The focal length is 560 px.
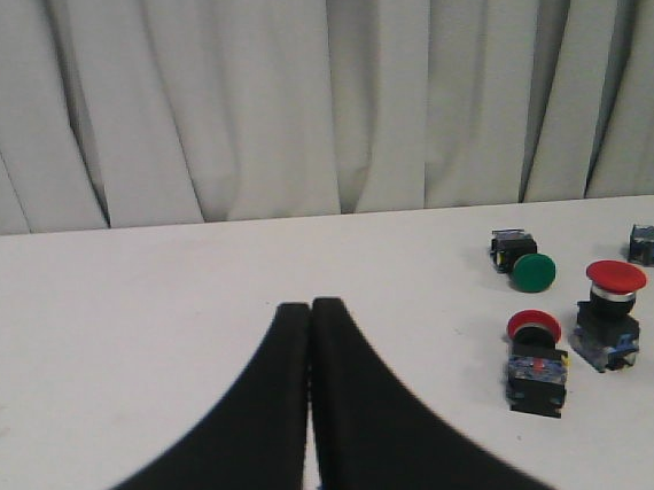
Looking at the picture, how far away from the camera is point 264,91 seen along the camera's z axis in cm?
59.6

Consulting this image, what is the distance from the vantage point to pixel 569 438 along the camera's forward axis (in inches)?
15.65

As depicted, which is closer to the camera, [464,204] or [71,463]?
[71,463]

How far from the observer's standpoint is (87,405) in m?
0.45

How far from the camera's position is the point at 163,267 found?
2.093 ft

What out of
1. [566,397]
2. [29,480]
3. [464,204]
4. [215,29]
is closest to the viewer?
[29,480]

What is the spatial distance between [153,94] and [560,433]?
0.50 m

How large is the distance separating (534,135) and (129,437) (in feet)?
1.72

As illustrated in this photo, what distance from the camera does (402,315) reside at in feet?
1.80

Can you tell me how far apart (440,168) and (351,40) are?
0.19 metres

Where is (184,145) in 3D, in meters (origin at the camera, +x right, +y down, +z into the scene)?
(-0.164, -0.115, 0.640)

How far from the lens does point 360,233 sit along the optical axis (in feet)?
2.29

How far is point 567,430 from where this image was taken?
404 mm

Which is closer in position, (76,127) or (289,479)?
(289,479)

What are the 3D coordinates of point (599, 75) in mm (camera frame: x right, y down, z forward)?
(296, -185, 608)

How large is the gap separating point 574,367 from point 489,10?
0.36 metres

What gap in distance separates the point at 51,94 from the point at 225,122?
0.612 feet

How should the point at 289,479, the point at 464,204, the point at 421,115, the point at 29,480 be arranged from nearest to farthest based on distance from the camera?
the point at 289,479 → the point at 29,480 → the point at 421,115 → the point at 464,204

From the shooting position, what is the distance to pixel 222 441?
0.235 feet

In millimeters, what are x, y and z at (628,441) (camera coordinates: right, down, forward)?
(202, 131, 392)

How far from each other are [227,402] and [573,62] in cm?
62.5

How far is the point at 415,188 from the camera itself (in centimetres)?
67.7

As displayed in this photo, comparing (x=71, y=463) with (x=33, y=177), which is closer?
(x=71, y=463)
